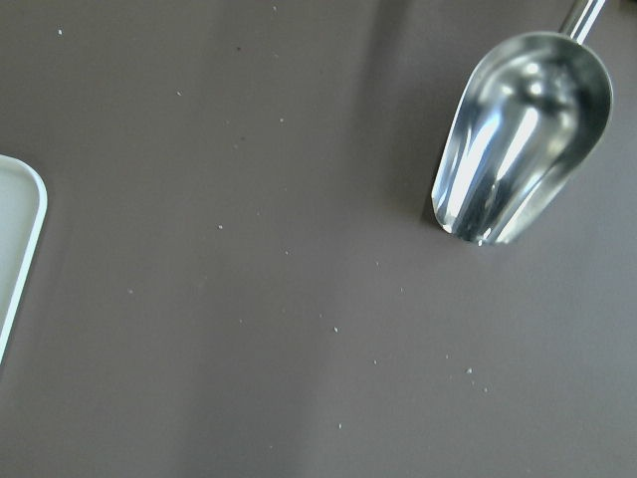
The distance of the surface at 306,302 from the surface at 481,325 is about 13.2 centimeters.
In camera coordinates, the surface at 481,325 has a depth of 34.2 centimeters.
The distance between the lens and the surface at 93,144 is 36.8 centimeters.
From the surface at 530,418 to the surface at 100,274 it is 34.1 centimeters.
